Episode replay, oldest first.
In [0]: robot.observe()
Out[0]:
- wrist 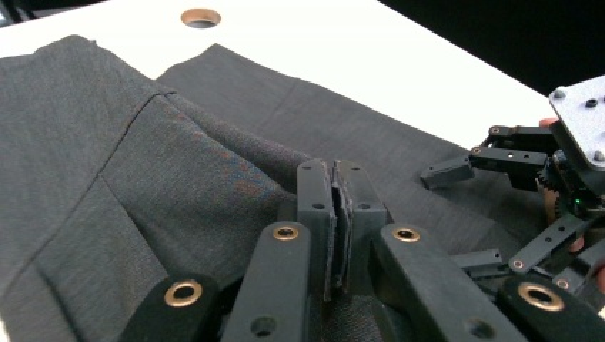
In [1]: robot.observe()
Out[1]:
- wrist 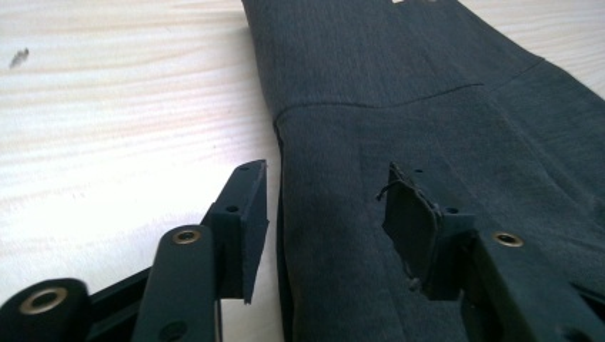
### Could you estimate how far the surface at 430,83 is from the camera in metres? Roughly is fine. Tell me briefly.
Its depth is about 0.23m.

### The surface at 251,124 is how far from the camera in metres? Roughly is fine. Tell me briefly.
Close to 0.18m.

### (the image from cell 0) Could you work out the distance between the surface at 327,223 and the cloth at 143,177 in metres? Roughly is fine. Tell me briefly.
Looks like 0.18m.

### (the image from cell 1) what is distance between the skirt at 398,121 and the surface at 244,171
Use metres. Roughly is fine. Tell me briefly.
Around 0.14m.

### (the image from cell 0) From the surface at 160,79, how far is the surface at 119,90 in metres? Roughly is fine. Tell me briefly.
roughly 0.06m

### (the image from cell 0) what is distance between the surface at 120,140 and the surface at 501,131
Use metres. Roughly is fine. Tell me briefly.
It's about 0.29m.

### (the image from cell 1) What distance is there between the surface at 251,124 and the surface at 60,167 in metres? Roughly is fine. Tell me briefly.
Best guess: 0.10m.

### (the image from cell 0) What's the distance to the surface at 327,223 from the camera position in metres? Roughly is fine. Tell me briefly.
The depth is 0.08m.

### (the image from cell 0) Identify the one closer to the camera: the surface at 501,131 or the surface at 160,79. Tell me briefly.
It looks like the surface at 501,131 is nearer.

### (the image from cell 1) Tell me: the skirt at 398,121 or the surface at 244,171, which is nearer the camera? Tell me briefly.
The surface at 244,171 is closer to the camera.

